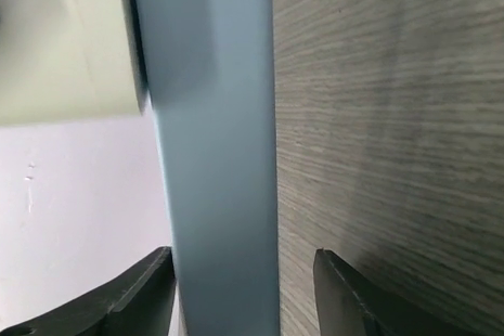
1. From the camera's viewpoint, would 'go left of the strip near x=218, y=165' be a good hint for finding the plug near x=23, y=35?
yes
2. If the arm must stay on the far side of the plug near x=23, y=35 from the strip near x=218, y=165, which side of the plug near x=23, y=35 should it be on, left or right?
left
3. If the rule is 'grab the strip near x=218, y=165 unless it is closer to the camera than the plug near x=23, y=35', should the strip near x=218, y=165 be grabbed?
yes
4. If you index the photo as a matrix with rows counted from the top, does the plug near x=23, y=35 sit in an earlier row than the strip near x=218, y=165?
yes
